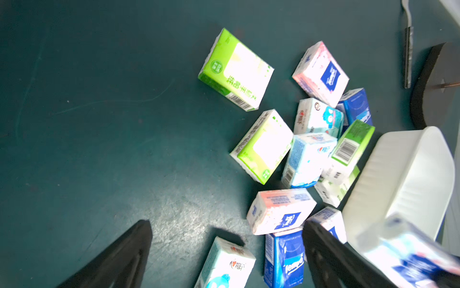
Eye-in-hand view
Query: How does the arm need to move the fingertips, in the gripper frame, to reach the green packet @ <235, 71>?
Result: 8 millimeters to the right, 72 millimeters up, 121 millimeters forward
